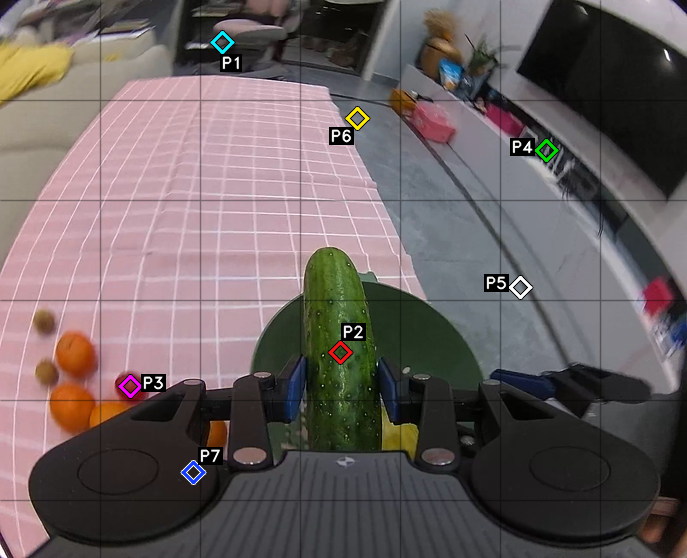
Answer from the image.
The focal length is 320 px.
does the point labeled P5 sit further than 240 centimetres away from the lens No
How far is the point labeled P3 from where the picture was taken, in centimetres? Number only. 21
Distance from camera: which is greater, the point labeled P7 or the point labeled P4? point labeled P4
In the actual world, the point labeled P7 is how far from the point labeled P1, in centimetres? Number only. 275
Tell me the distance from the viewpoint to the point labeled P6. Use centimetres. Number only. 175
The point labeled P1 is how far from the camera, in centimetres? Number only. 178
